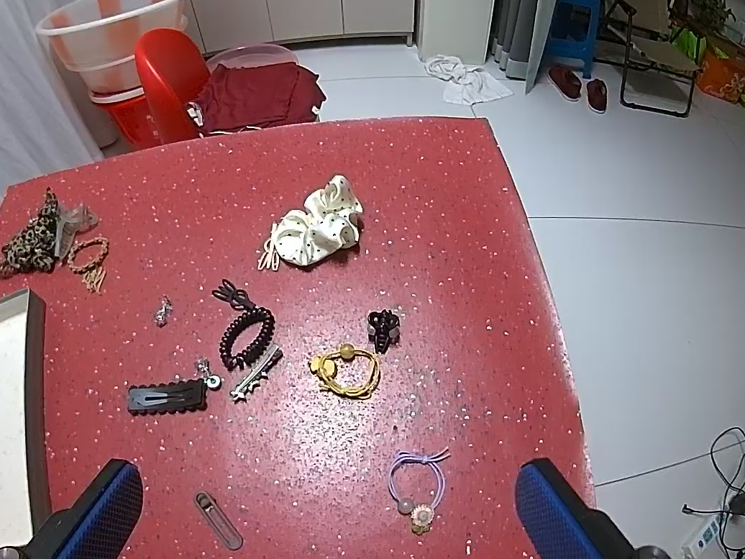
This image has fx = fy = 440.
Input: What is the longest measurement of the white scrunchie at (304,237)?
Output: Somewhere around 12 centimeters.
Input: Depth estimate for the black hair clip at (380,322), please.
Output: 39 centimeters.
